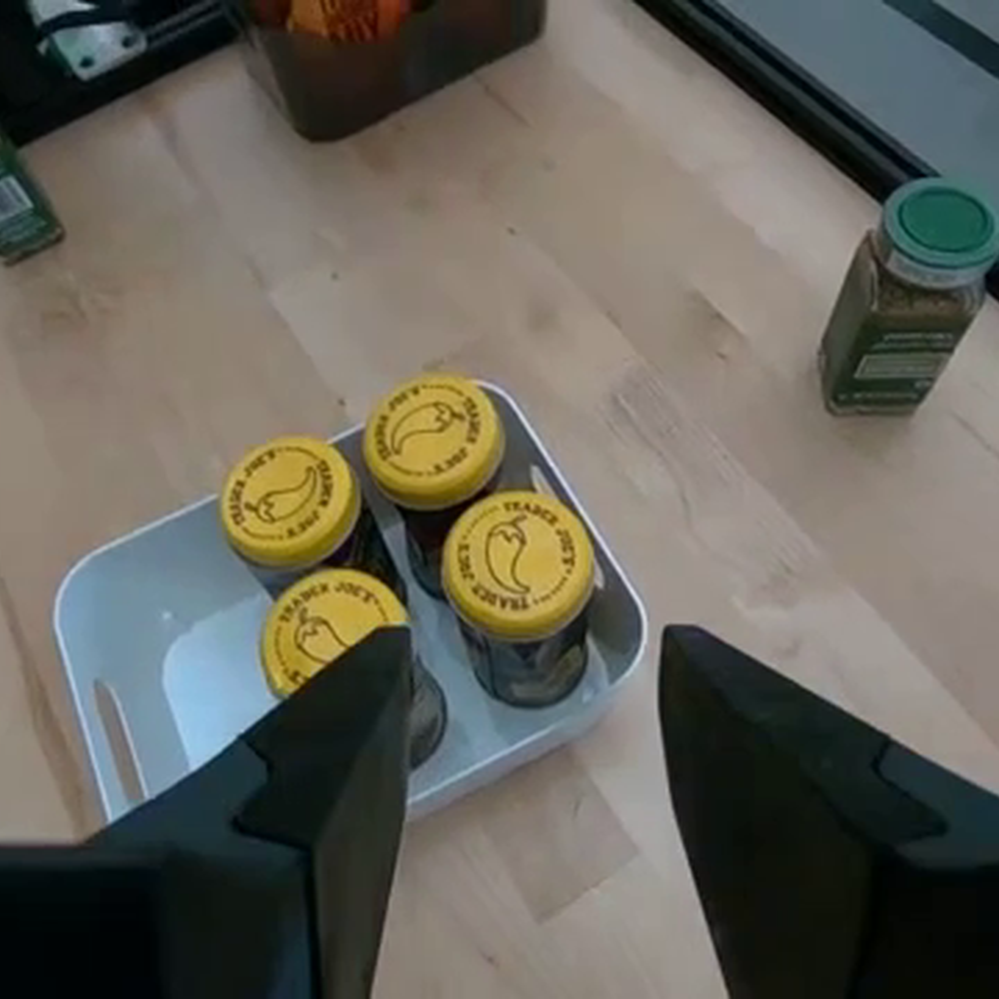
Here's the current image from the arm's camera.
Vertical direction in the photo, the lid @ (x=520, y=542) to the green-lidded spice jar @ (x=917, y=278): up.
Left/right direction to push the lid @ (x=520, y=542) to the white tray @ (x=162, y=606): left.
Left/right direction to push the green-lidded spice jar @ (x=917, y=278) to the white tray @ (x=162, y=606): left.
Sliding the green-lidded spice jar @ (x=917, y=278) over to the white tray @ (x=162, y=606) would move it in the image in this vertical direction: down.
